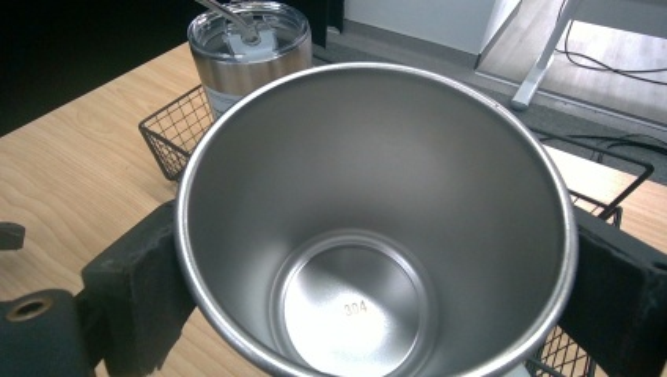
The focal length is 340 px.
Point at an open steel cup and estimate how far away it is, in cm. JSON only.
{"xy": [376, 228], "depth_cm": 12.2}
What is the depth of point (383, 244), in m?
0.123
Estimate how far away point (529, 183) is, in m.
0.080
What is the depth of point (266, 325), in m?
0.096
